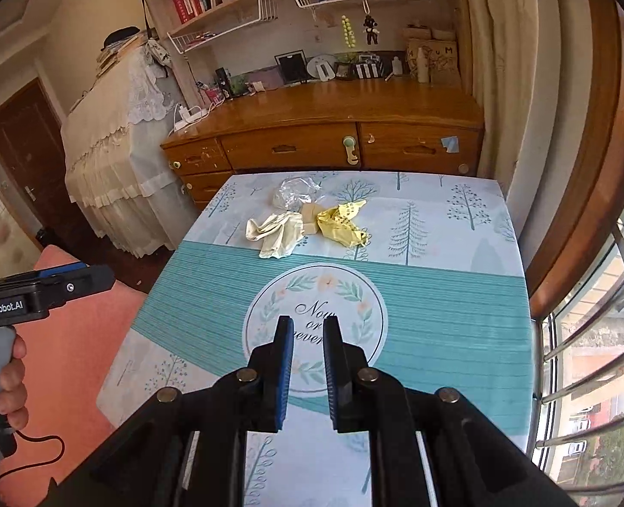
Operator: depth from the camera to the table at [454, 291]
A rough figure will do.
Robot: 33 cm
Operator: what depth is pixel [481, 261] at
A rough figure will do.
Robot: 34 cm
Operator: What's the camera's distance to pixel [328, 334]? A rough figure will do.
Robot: 10 cm
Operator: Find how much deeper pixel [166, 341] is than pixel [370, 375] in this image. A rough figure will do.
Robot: 31 cm
